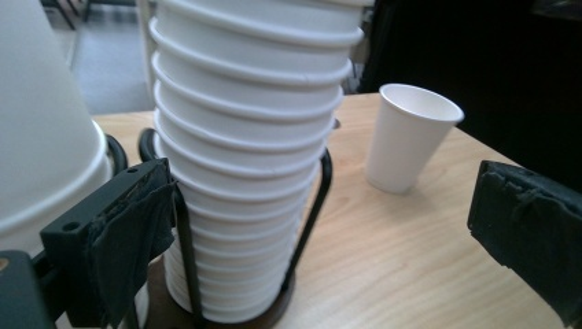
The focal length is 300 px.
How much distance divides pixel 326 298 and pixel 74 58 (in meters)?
2.621

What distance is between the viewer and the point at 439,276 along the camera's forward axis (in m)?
0.274

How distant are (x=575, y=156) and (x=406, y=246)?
91.0cm

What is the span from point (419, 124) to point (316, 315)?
0.664 ft

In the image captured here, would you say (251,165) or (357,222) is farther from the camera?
(357,222)

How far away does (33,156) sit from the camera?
94 millimetres

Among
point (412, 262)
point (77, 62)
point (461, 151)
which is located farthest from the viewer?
point (77, 62)

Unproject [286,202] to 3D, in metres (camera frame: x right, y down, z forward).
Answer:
(-0.002, 0.019, 0.147)

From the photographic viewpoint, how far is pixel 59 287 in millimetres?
57

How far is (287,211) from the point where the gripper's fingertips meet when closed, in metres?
0.042

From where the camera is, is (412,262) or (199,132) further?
(412,262)

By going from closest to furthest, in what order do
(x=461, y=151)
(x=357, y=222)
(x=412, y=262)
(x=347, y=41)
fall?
(x=347, y=41) → (x=412, y=262) → (x=357, y=222) → (x=461, y=151)

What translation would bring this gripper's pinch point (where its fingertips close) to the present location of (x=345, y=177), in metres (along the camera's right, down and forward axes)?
(0.059, 0.009, 0.261)

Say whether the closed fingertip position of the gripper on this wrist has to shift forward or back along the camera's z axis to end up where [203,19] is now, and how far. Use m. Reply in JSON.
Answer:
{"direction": "back", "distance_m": 0.021}

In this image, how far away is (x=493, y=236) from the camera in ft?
0.269

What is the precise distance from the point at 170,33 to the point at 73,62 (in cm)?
255.1

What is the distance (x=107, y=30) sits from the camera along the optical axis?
2.750 metres

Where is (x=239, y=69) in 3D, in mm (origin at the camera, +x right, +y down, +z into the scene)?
(-17, -32, 99)

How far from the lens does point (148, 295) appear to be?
0.666 feet

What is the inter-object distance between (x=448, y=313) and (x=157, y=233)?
25.6 centimetres

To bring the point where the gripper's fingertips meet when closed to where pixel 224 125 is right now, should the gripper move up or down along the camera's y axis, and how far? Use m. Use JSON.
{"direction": "up", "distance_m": 0.022}

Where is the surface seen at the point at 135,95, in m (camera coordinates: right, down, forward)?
(-0.965, -0.430, 1.839)

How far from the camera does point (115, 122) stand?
1.283 feet

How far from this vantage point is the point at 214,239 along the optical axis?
14.7 centimetres

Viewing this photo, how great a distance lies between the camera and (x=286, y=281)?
0.220 metres
